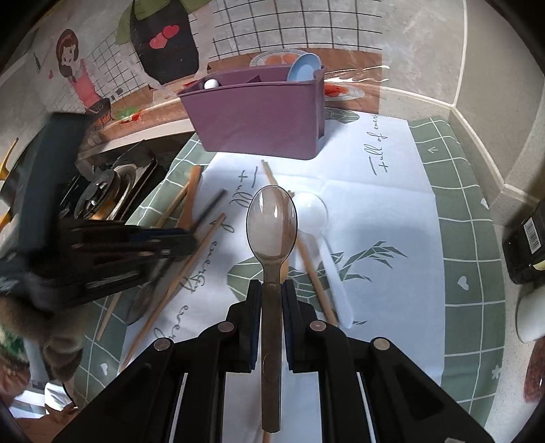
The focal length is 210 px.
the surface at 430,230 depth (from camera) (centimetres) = 17.1
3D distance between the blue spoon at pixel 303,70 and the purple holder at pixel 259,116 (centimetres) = 8.8
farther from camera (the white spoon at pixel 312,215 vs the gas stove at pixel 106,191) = gas stove
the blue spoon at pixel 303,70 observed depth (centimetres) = 20.3
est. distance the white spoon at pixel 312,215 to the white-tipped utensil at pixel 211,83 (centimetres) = 24.6
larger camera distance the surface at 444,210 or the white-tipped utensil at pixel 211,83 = white-tipped utensil at pixel 211,83
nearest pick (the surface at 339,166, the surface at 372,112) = surface at 339,166
